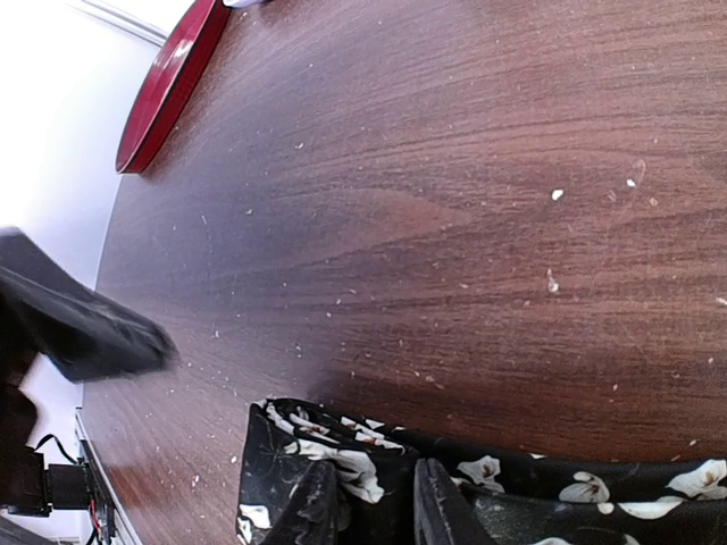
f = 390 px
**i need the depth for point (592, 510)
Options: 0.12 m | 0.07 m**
0.07 m

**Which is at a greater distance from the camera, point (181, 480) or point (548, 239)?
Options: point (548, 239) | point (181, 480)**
point (181, 480)

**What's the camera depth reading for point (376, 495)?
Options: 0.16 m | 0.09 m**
0.09 m

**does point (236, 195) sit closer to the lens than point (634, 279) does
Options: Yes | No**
No

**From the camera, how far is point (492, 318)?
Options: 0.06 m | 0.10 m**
0.10 m

